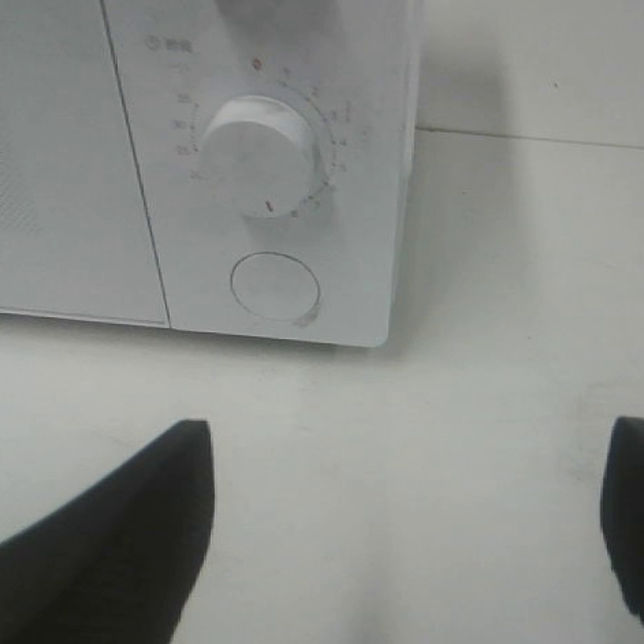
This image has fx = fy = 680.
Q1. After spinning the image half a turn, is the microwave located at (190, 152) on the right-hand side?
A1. yes

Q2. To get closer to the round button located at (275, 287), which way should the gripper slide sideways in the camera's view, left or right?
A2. left

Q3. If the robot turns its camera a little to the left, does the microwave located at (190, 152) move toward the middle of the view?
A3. yes

